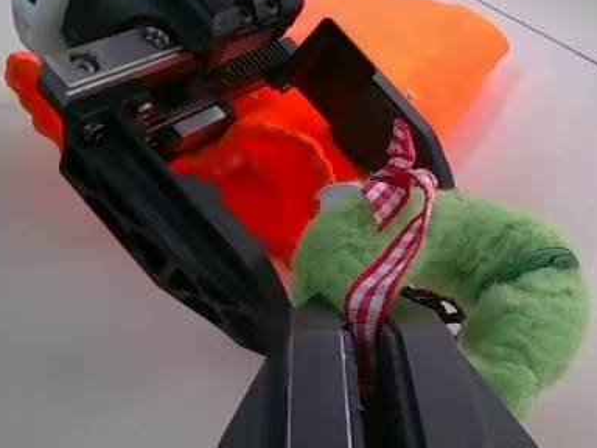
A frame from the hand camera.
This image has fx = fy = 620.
Query: Which one is farther, camera-wise: point x=221, y=327 or point x=530, y=336?
Result: point x=221, y=327
Query: Which one is farther, camera-wise: point x=415, y=248 or point x=118, y=98?
Result: point x=118, y=98
Query: Which one is farther, camera-wise: the red-checked ribbon at x=387, y=252 or point x=478, y=112?
Result: point x=478, y=112
Query: Which one is farther, camera-wise: point x=359, y=282 or point x=565, y=31?
Result: point x=565, y=31
Query: Distance between point x=478, y=112 and the red-checked ribbon at x=387, y=252 please
(Unit: mm) Just the number.
Result: 207
